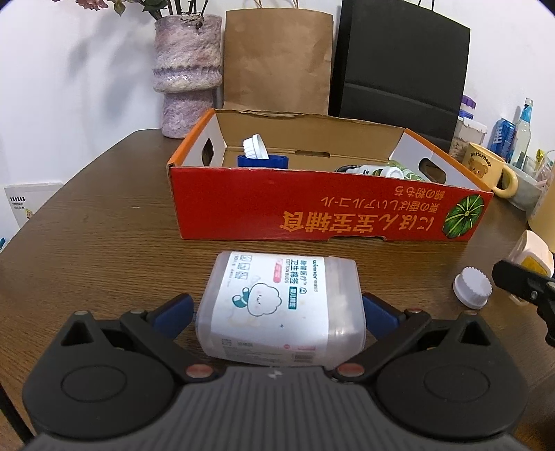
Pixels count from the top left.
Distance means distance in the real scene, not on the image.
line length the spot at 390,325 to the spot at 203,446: 9 centimeters.
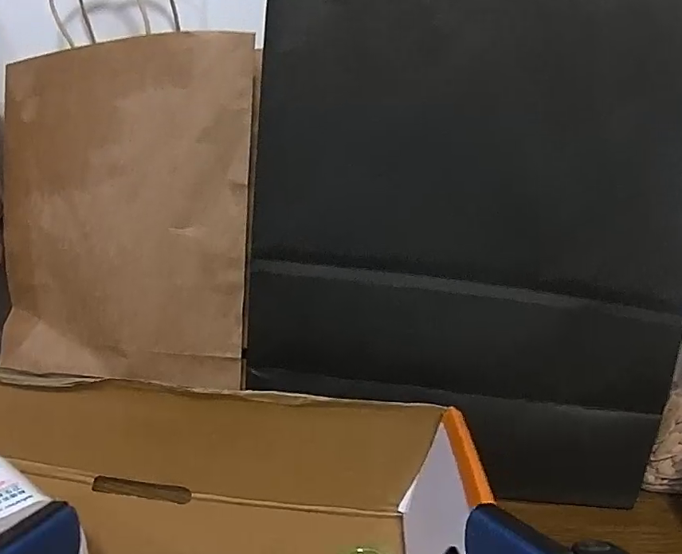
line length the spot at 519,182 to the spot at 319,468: 19 centimeters.
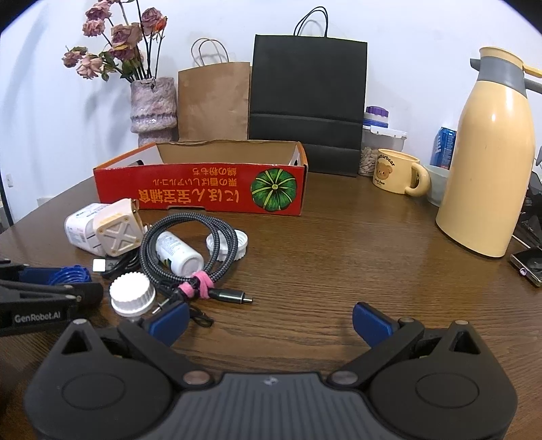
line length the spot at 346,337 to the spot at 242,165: 23 centimeters.
